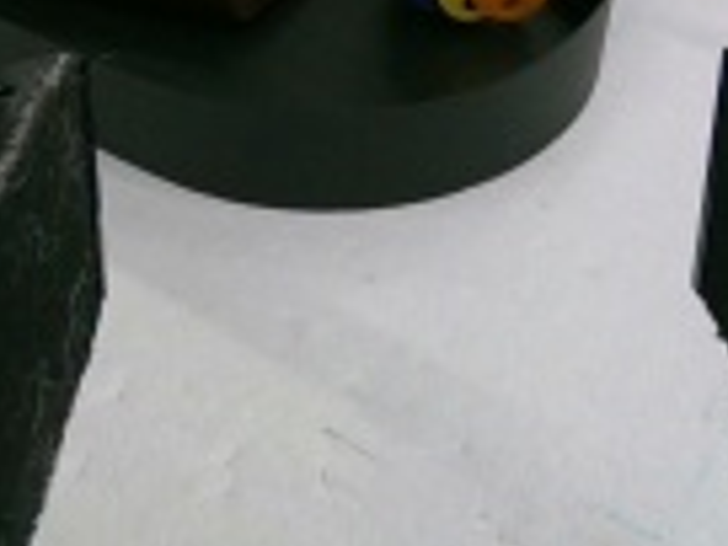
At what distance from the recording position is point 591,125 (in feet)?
0.981

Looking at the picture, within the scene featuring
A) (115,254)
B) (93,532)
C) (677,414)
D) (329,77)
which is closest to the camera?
(93,532)

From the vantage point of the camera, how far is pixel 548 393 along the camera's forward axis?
23.7 cm

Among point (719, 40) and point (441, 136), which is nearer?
point (441, 136)

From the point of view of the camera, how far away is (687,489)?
22.2cm

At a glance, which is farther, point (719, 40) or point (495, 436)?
point (719, 40)

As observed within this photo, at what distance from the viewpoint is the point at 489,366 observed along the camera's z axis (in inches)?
9.52

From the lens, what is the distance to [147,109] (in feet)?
0.877

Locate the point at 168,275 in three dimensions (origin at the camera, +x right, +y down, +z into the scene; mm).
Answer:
(-44, 0, 258)

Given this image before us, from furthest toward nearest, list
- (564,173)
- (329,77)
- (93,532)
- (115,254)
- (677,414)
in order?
(329,77) → (564,173) → (115,254) → (677,414) → (93,532)

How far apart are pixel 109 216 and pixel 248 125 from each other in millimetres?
42

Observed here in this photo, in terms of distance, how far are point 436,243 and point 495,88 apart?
0.038m

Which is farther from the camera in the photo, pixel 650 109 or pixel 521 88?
pixel 650 109

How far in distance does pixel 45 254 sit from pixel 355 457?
13.7cm

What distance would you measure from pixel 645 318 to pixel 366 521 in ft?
0.258

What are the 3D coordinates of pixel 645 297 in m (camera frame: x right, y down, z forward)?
(0.061, 0.005, 0.257)

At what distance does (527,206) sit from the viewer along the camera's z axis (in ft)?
0.907

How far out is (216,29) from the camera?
1.073ft

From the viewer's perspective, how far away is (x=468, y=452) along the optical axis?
22.7 cm

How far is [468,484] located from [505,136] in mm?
91

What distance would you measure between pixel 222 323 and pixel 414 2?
12.9 cm

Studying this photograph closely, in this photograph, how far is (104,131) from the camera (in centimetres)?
28.2

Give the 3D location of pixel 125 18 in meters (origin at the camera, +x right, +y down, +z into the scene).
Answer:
(-0.069, -0.074, 0.329)
